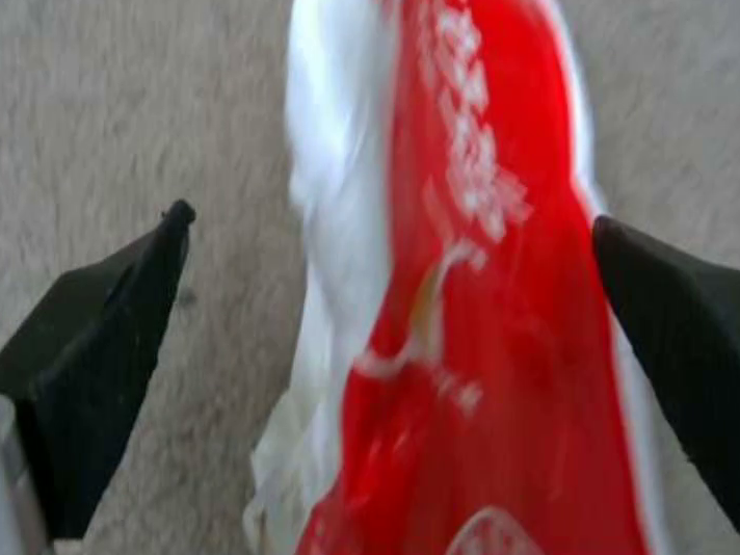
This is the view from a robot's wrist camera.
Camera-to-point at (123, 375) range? Approx. 9.4 centimeters.
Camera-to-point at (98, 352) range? Approx. 8.4 centimeters.
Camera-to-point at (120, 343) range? Approx. 9.1 centimeters.
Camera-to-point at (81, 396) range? Approx. 8.0 centimeters.
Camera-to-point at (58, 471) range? Approx. 7.5 centimeters.
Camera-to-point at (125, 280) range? Approx. 9.4 centimeters.
